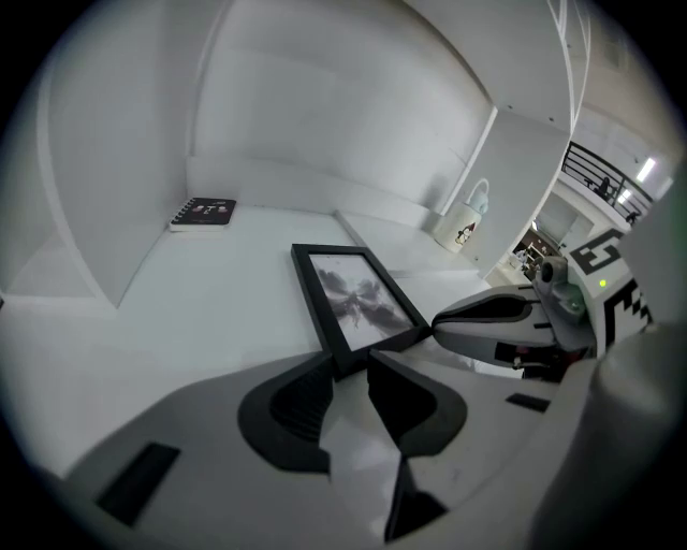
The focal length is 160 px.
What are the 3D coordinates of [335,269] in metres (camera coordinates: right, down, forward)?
(-0.011, -0.004, 0.161)

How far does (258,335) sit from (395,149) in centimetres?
43.1

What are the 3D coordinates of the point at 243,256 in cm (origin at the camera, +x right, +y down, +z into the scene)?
(-11.5, -1.9, 16.3)

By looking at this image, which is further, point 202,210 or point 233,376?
point 202,210

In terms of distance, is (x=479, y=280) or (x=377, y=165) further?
(x=479, y=280)

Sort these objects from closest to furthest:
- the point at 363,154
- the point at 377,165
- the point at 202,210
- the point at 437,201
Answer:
1. the point at 202,210
2. the point at 363,154
3. the point at 377,165
4. the point at 437,201

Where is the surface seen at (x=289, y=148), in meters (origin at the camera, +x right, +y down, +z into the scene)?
(-0.104, -0.229, 0.245)

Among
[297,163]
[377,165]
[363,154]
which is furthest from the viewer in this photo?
[377,165]

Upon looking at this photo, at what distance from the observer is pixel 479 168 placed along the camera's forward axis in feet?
1.206

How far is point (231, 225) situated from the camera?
19.7 centimetres

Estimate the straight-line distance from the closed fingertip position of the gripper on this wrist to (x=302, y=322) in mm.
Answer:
52

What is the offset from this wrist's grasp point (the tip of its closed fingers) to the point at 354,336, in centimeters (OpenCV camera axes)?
(-0.1, -0.3, 1.4)

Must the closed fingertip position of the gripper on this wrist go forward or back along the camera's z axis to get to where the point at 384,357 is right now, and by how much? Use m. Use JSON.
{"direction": "back", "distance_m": 0.019}

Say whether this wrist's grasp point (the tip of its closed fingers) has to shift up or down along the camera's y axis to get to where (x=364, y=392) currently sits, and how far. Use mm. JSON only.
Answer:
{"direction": "down", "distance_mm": 34}

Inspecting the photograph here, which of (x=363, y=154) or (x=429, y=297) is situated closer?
(x=429, y=297)

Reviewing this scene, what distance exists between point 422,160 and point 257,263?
45.5 cm

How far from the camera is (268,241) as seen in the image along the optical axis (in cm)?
19.9

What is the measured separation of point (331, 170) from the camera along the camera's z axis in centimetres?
30.0

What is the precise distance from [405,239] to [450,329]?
257 mm

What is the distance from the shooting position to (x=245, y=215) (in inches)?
8.93

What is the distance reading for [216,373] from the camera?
0.078 meters

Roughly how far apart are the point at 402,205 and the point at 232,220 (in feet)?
1.263

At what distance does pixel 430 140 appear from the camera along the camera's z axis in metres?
0.318

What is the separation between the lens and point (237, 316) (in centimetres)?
11.4

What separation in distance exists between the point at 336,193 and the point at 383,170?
0.452 ft

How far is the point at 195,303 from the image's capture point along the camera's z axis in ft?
0.344

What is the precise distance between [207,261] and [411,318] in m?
0.215
